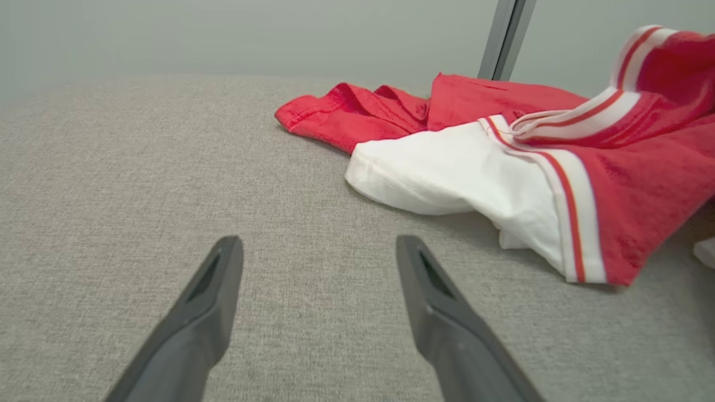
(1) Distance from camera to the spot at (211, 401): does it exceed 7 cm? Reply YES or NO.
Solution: YES
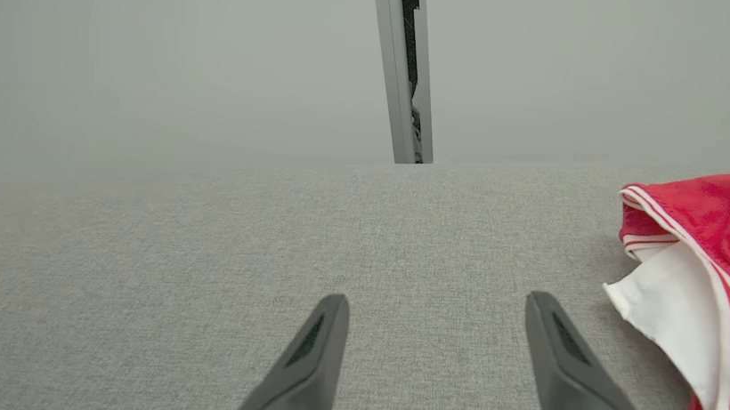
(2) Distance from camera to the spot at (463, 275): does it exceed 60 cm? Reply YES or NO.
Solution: NO
